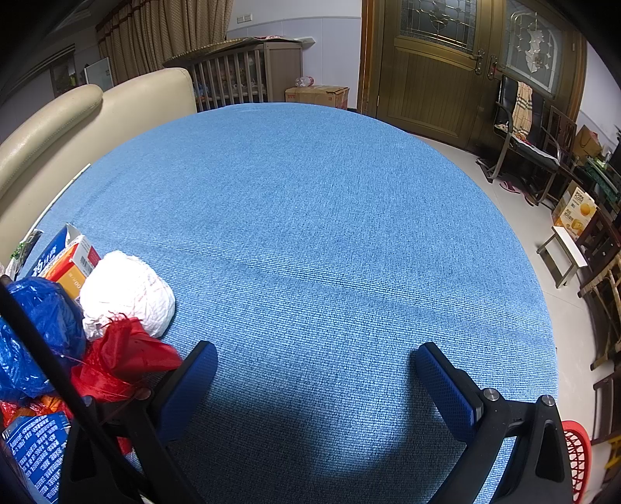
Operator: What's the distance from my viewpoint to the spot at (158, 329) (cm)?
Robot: 10.7 centimeters.
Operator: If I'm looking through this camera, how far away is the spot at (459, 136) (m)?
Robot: 1.740 meters.
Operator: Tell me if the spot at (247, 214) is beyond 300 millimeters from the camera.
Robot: No.
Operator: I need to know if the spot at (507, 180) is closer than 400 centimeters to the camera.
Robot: Yes.
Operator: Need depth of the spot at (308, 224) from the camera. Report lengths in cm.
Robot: 17.2 centimeters.
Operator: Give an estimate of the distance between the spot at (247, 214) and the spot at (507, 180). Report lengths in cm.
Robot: 236.3 centimeters.
